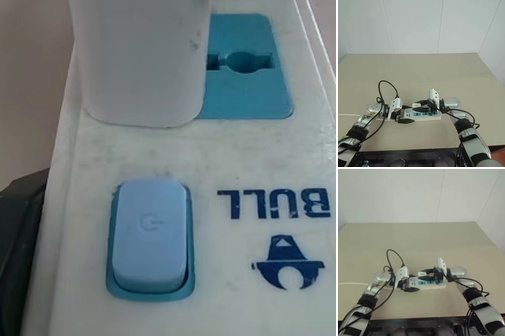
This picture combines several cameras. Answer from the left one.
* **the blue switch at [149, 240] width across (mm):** 12
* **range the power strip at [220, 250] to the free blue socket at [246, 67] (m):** 0.048
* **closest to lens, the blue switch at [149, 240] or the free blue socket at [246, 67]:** blue switch
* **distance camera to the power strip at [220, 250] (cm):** 7.1
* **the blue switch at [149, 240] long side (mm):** 19
